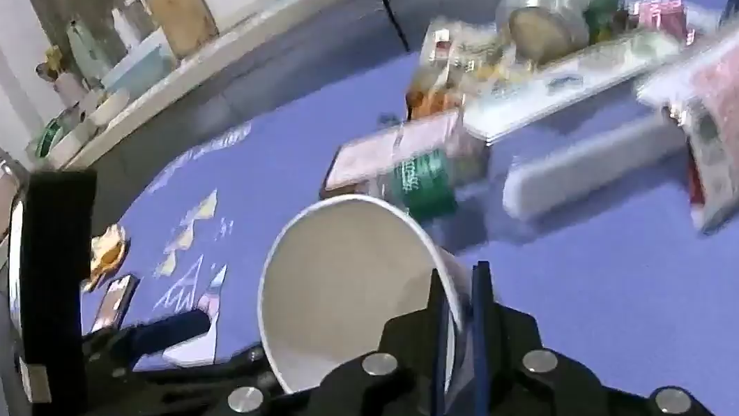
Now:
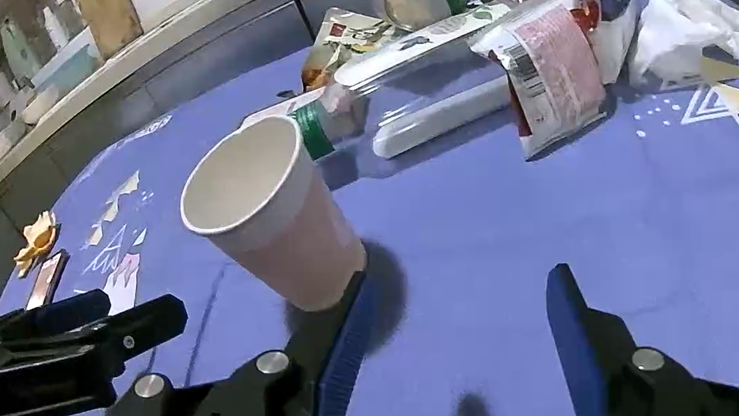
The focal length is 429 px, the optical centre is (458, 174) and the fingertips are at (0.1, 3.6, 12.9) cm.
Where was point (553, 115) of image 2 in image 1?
[731, 182]
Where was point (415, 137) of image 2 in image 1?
[556, 192]
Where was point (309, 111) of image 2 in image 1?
[432, 161]
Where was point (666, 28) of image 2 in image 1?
out of view
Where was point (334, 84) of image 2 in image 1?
[454, 119]
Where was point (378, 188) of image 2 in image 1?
[516, 257]
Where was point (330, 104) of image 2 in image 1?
[450, 145]
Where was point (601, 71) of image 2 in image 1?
out of view
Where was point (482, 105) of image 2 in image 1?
[636, 156]
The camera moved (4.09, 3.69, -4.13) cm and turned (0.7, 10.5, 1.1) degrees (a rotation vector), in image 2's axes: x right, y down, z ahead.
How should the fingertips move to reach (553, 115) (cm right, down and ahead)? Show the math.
Same point in image 1: (731, 182)
Lens distortion: too large to triangulate
Depth by eye ≈ 23.0 cm
Right of the camera = (x - centre x) * depth / focal length = (553 - 458) * 23.0 / 429 = 5.1 cm
Down from the camera = (y - centre y) * depth / focal length = (115 - 174) * 23.0 / 429 = -3.2 cm
From the fingertips = (right, down, depth) - fingertips = (5.1, -3.2, 23.0) - (0.1, 3.6, 12.9) = (5.0, -6.8, 10.1) cm
Is that point where the fingertips would close? no
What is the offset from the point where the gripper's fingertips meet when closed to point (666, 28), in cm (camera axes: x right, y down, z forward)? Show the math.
Same point in image 1: out of view, so can't triangulate
Depth by eye ≈ 23.9 cm
Right of the camera ≈ 13.3 cm
Down from the camera ≈ -9.2 cm
From the fingertips = (right, down, depth) - fingertips = (13.3, -9.2, 23.9) - (0.1, 3.6, 12.9) = (13.2, -12.8, 11.0) cm
Is that point where the fingertips would close? no
